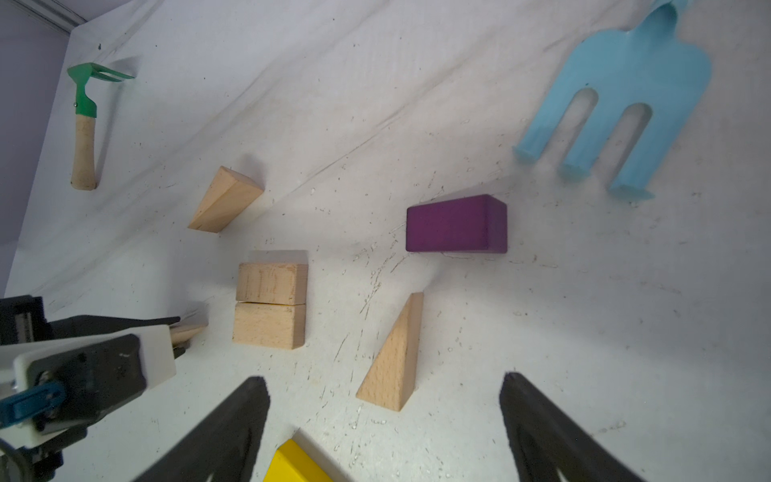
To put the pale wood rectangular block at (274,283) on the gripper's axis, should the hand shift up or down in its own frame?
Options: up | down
down
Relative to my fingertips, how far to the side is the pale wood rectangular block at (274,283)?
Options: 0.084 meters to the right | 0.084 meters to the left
0.084 meters to the left
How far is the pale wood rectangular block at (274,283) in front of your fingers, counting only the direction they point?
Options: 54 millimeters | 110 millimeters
110 millimeters
